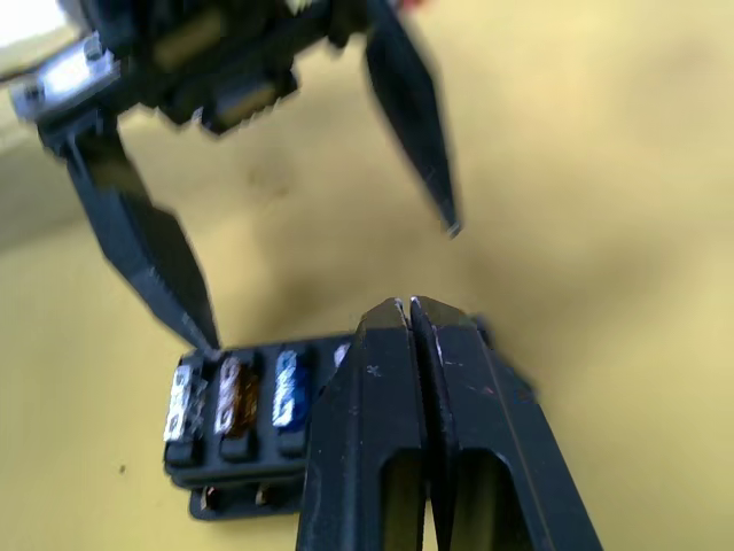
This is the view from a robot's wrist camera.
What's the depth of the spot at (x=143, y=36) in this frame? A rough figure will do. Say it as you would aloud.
eleven centimetres

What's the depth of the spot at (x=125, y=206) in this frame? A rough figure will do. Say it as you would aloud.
twelve centimetres

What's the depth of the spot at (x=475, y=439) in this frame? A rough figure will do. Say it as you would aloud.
six centimetres

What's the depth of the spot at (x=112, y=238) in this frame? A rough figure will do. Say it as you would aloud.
twelve centimetres

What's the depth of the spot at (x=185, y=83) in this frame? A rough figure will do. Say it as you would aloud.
thirteen centimetres

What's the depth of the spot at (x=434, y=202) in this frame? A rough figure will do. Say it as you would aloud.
thirteen centimetres

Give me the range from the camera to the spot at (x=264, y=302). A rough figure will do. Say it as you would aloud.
seventeen centimetres

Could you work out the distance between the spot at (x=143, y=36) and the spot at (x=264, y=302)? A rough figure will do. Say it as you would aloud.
ten centimetres

